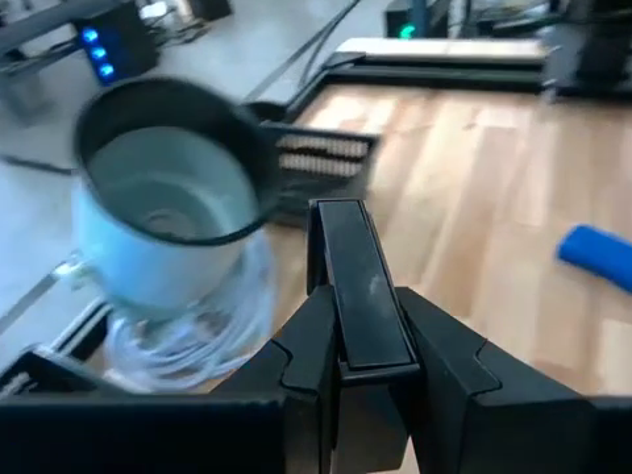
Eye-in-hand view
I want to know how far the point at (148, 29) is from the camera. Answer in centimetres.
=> ~319.4 cm
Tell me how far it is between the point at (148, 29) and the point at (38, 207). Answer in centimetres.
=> ~174.1 cm
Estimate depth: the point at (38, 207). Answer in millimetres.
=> ~2162 mm
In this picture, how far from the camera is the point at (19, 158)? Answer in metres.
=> ~2.514 m
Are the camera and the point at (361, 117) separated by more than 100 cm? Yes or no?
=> no
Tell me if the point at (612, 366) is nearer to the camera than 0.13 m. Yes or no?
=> no
